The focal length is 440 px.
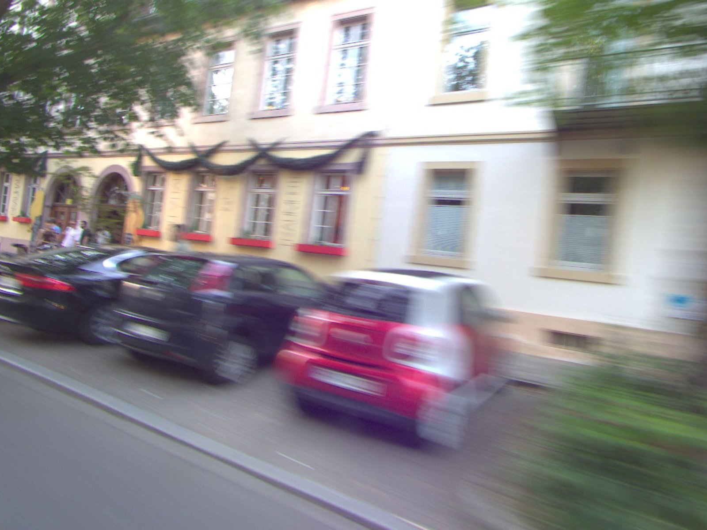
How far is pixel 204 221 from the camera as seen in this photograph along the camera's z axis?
14.0 metres

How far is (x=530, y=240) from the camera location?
342 inches

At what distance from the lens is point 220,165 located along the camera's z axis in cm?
1352

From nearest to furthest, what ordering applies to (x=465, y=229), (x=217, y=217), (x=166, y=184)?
1. (x=465, y=229)
2. (x=217, y=217)
3. (x=166, y=184)

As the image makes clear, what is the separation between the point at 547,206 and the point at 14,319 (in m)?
8.82

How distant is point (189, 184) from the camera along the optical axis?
14.2m

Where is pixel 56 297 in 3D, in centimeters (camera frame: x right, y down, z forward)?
(-372, 40, 570)

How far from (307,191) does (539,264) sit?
6.19m

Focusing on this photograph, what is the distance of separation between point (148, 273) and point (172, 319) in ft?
2.92

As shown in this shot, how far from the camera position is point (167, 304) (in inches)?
195

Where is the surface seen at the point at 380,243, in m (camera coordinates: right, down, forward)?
(0.65, -0.49, 10.47)

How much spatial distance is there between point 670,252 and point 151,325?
830 cm

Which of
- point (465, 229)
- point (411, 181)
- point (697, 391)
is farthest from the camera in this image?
point (411, 181)

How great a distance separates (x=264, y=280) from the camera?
5877mm

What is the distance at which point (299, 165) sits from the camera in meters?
11.6

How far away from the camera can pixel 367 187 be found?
1082 cm

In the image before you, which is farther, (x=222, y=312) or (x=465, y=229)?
(x=465, y=229)

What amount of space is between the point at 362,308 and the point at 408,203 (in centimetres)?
643

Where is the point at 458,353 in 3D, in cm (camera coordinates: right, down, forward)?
(100, 82, 410)

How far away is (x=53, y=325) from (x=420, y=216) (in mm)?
7042

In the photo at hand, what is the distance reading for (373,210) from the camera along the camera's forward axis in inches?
420

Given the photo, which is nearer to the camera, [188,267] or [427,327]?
[427,327]

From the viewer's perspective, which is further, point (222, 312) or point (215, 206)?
point (215, 206)
